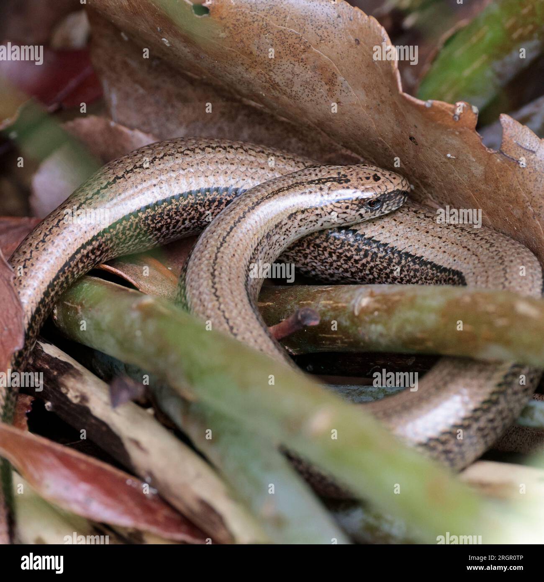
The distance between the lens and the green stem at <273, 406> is 158 mm.
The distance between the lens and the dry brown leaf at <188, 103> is 248 mm.
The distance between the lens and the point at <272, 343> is 199 mm.
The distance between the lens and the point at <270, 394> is 159 mm.
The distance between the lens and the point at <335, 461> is 155 mm.
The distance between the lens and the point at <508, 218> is 218 mm.
